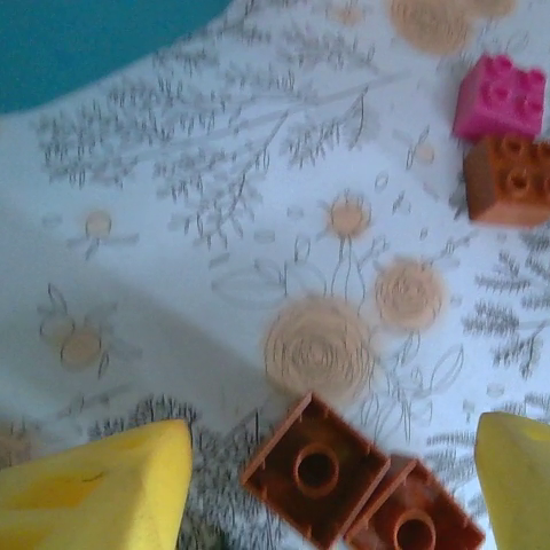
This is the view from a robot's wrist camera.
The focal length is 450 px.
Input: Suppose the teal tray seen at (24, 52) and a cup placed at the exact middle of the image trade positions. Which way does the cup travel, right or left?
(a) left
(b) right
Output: (a)
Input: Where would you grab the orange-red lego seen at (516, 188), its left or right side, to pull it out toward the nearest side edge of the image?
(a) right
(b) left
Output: (a)
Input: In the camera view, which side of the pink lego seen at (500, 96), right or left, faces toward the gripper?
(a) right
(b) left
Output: (b)
